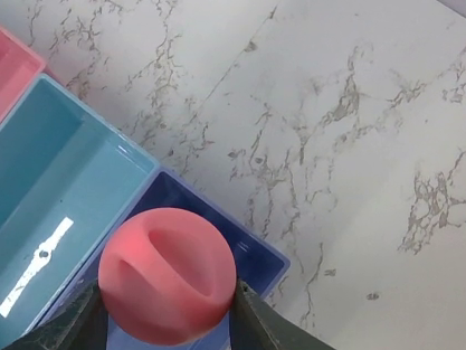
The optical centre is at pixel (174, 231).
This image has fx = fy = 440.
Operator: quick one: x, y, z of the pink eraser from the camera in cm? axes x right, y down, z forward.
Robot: (-0.2, 0.9, 12.5)
